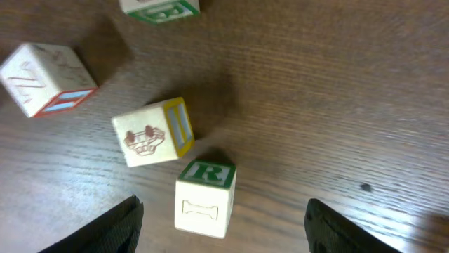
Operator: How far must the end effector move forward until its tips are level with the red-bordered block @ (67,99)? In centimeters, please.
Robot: Approx. 5.8 centimeters.
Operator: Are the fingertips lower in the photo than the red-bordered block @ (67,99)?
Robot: Yes.
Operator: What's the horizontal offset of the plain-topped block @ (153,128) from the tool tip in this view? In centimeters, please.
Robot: About 3.5 centimeters left, I think.
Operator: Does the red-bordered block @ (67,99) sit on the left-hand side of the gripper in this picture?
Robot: yes
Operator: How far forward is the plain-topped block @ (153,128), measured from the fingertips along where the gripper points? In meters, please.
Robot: 0.033 meters ahead.
